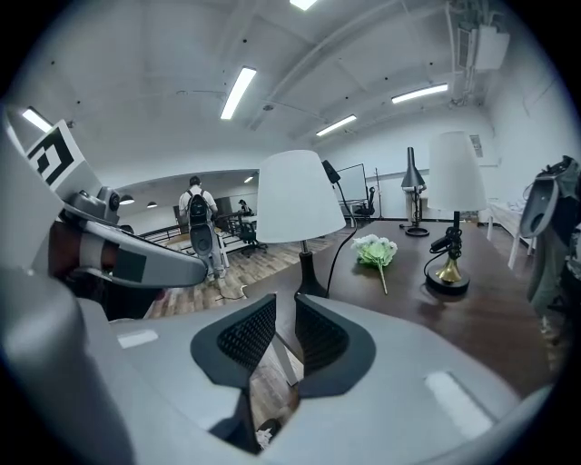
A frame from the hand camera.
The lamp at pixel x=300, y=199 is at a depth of 10 inches.
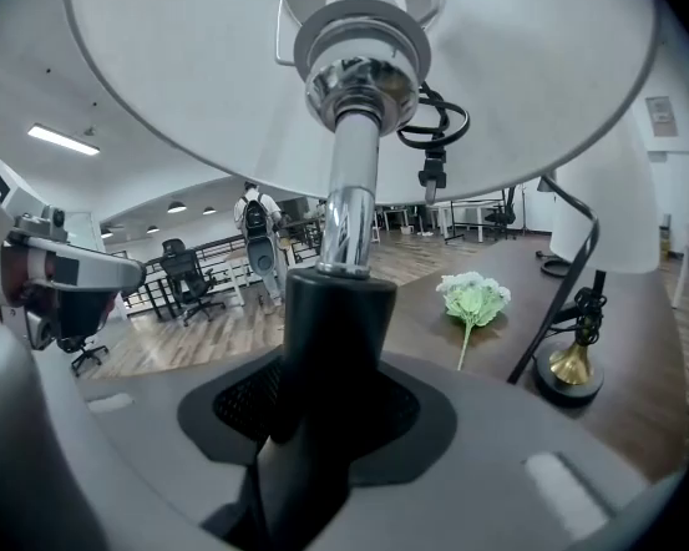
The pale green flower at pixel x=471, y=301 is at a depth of 15 inches.
